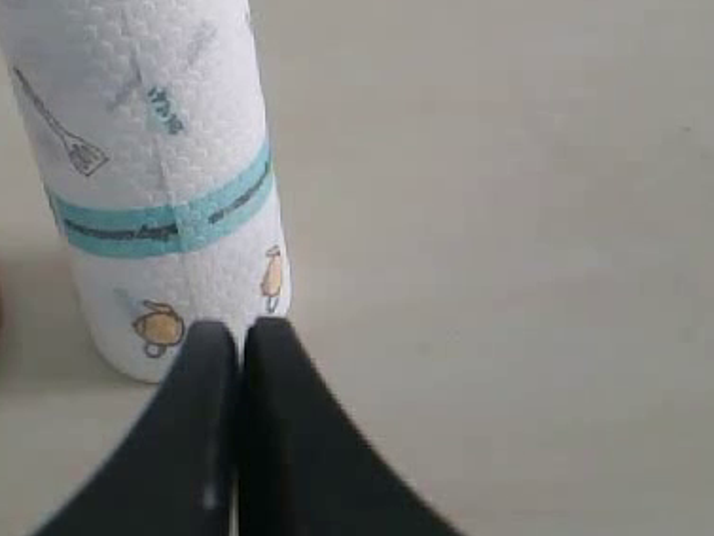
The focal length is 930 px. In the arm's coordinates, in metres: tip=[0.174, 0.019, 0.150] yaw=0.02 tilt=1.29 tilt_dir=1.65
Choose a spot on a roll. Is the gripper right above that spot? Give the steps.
Roll: pixel (127, 44)
Where the gripper would land: below the picture
Offset right in the picture ≈ -0.040 m
Offset up in the picture ≈ 0.155 m
Picture right, in the arm's axes = (cos(yaw), sin(yaw)) = (cos(0.02), sin(0.02)) = (1.000, 0.020)
Picture up, in the arm's axes = (-sin(yaw), cos(yaw)) = (-0.020, 1.000)
Move = offset right * picture right + offset up * picture up = -0.040 * (1.000, 0.020) + 0.155 * (-0.020, 1.000) = (-0.043, 0.154) m
New position = tip + move = (0.174, 0.019) + (-0.043, 0.154) = (0.131, 0.173) m
Length of the move = sqrt((-0.043)^2 + 0.154^2) = 0.160 m
Lined up (within 0.02 m)? 0.160 >= 0.02, so no
